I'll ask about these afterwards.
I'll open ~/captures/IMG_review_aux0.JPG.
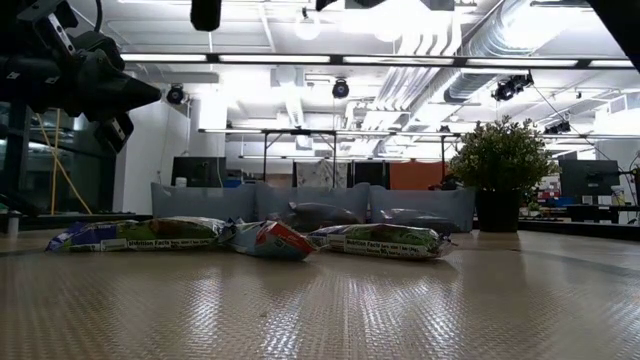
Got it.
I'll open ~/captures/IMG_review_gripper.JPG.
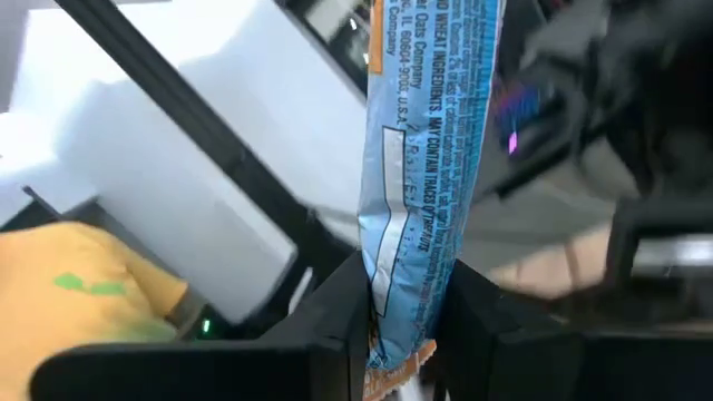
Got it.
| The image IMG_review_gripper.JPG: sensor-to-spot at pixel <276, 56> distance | 10 feet |
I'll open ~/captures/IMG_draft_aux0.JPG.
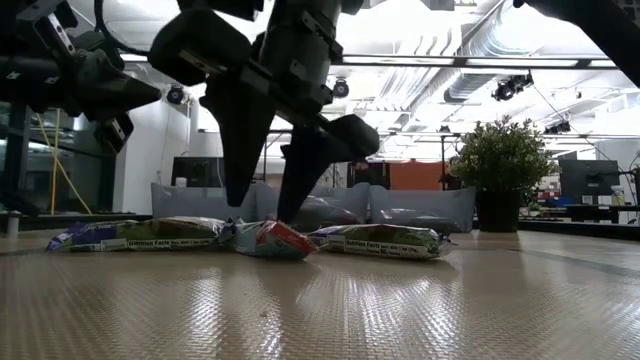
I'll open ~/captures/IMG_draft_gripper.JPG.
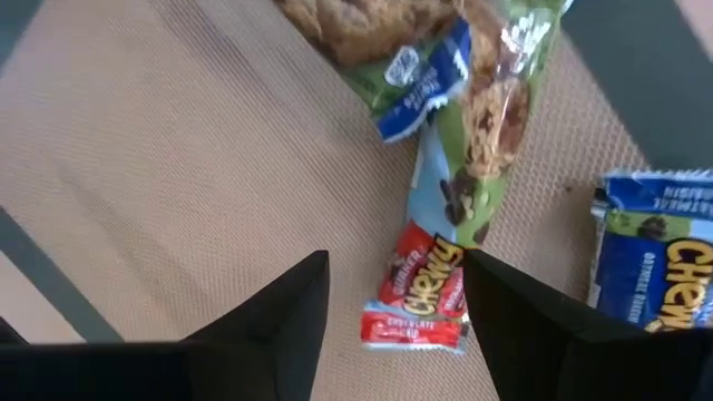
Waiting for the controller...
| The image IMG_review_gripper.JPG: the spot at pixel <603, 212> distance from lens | 2 feet |
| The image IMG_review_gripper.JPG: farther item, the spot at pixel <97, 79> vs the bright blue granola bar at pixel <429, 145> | the spot at pixel <97, 79> |
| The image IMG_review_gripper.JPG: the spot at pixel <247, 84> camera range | 10 feet |
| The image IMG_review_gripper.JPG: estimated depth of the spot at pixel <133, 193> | 9 feet |
